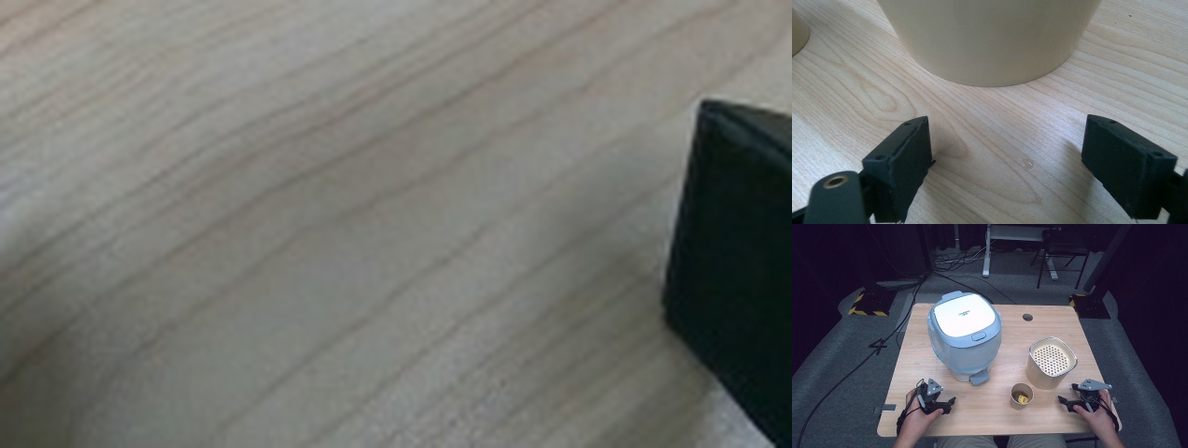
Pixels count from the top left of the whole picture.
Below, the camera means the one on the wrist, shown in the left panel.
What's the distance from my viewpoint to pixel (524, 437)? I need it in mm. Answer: 102
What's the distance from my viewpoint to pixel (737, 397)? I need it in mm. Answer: 93
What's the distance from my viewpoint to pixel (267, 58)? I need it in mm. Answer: 115
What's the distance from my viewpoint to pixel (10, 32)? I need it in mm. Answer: 112
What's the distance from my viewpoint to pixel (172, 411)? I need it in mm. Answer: 97
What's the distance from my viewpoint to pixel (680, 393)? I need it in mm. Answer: 106
